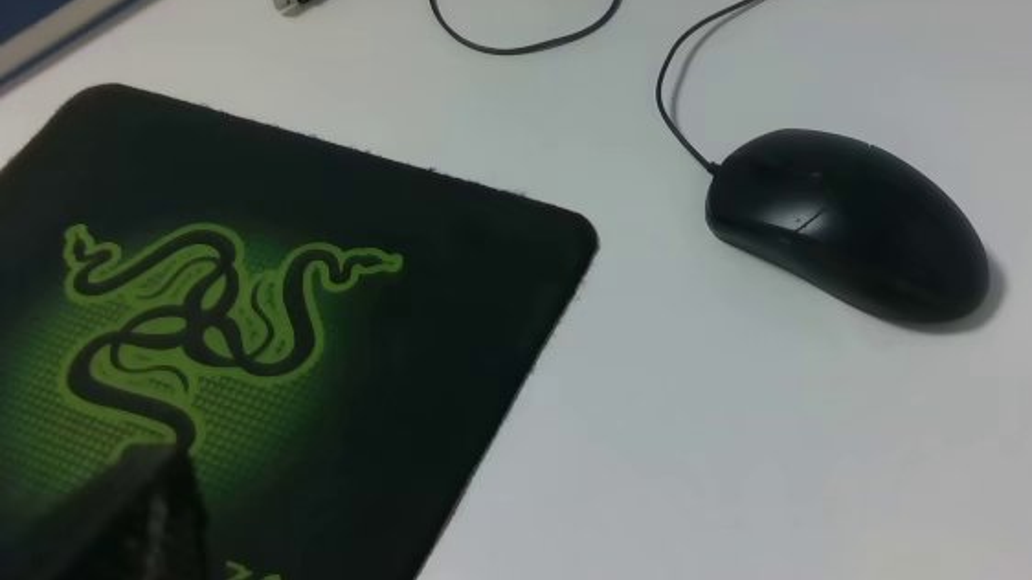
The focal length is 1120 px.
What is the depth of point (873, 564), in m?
0.368
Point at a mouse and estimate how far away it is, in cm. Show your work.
Pixel: (845, 224)
Opposite edges: (728, 157), (989, 289)
Size in the image = √((989 - 728)² + (289 - 157)²) = 292 px
Actual size ≈ 11.1 cm
Depth = focal length × actual size / size in the image = 1120 × 11.1 / 292 = 42.6 cm
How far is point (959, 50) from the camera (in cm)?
51.0
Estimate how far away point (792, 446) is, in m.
0.396
